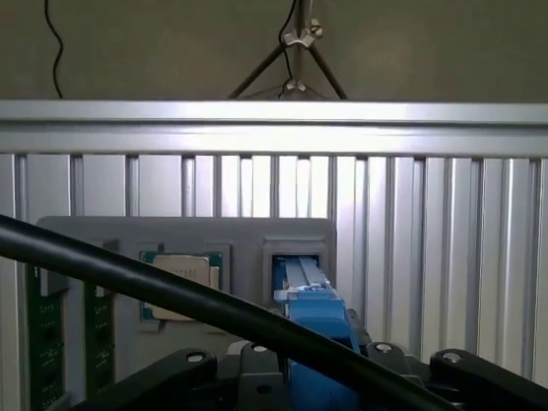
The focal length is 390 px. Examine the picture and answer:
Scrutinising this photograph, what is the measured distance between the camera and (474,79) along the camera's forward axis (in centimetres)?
111.5

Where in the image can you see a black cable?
(115,276)

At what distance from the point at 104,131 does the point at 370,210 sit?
0.633ft

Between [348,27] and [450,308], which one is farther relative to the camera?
[348,27]

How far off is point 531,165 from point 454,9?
1.073 meters

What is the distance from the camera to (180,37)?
111.6cm

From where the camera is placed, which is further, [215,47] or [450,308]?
[215,47]

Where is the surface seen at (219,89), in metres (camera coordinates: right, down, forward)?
(-0.154, -0.326, 1.106)

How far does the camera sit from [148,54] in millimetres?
1116

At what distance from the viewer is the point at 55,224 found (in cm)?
26.7

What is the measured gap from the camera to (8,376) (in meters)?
0.276

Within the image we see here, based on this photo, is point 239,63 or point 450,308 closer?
point 450,308

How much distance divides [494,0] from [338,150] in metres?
1.188

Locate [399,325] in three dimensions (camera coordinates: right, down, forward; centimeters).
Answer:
(8.8, 8.5, 26.7)

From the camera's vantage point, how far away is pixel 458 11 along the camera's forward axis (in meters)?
1.128

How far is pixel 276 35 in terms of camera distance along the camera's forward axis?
111.0 centimetres

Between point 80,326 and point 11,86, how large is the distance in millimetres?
1141

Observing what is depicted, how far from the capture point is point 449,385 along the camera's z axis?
100mm
